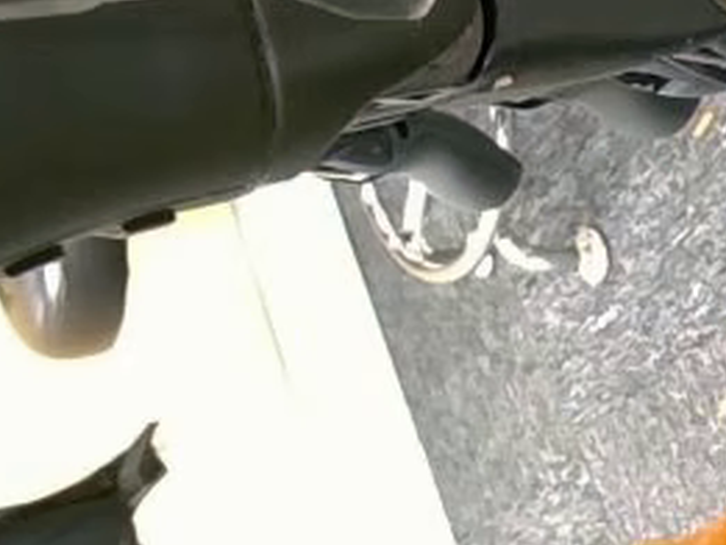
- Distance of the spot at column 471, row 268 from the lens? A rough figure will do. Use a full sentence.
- The z-distance from the camera to the spot at column 471, row 268 is 50 inches.
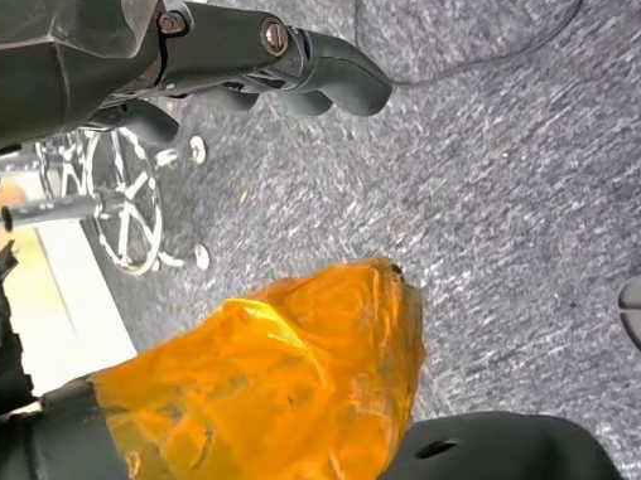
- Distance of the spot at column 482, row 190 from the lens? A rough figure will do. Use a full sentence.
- The z-distance from the camera to the spot at column 482, row 190 is 26 inches.
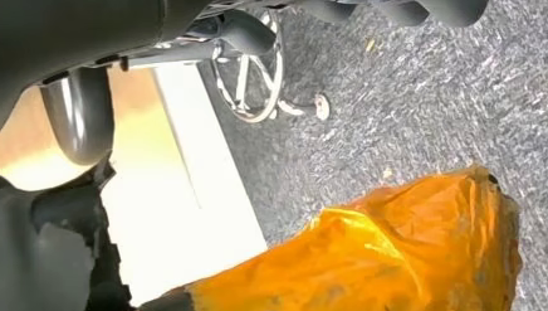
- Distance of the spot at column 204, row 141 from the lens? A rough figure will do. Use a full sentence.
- The z-distance from the camera to the spot at column 204, row 141 is 57 inches.
